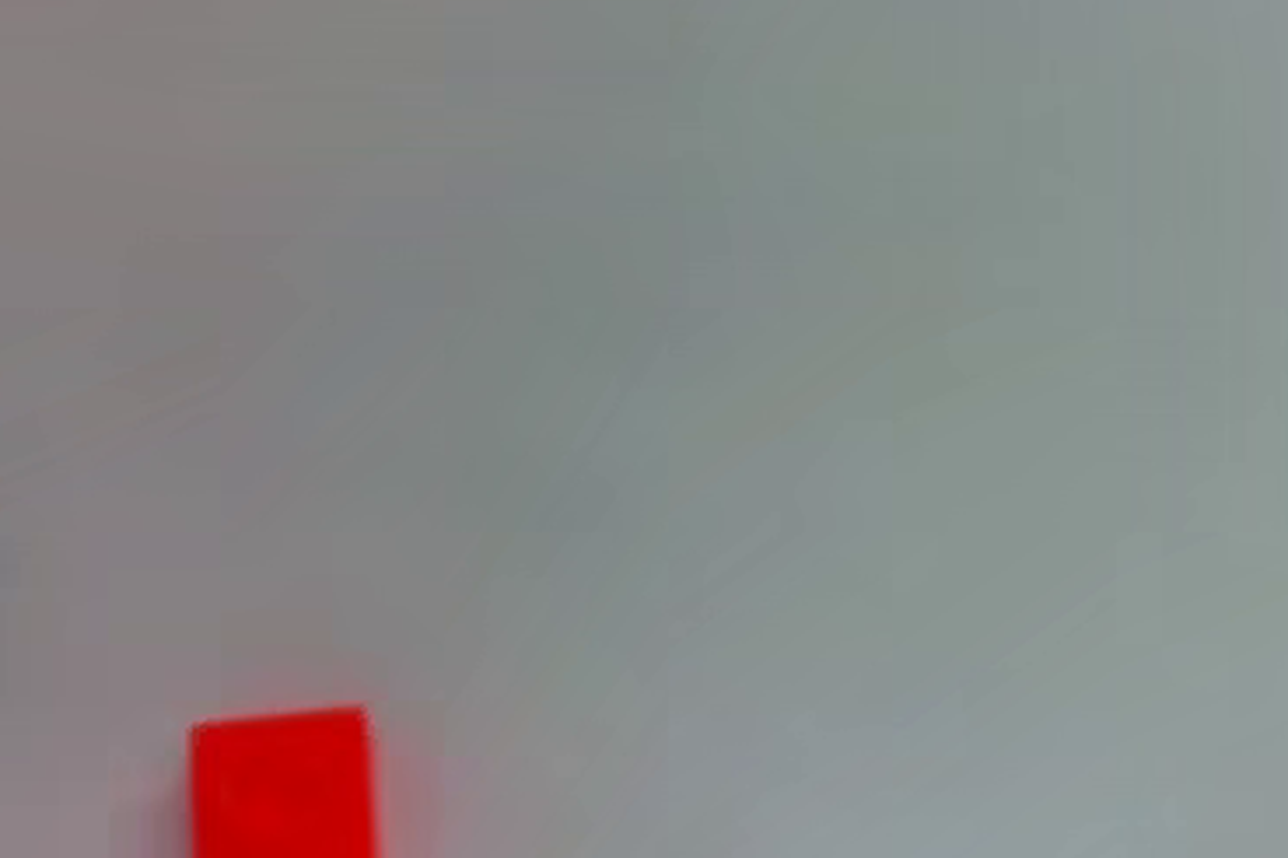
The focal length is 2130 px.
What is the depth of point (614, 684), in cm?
21.2
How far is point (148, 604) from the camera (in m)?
0.21
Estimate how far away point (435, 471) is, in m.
0.22
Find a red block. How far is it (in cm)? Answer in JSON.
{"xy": [281, 782], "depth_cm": 19.4}
